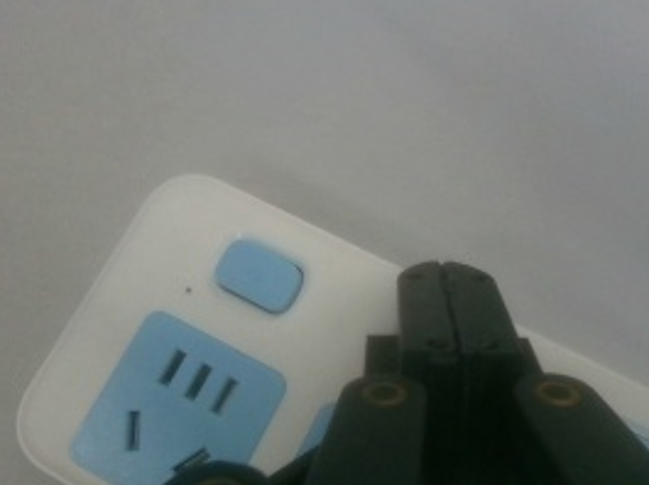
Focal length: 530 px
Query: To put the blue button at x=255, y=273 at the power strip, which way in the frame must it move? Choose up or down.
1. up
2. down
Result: 2. down
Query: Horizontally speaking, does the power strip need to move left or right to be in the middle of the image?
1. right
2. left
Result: 1. right
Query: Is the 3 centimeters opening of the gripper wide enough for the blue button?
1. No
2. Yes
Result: 2. Yes
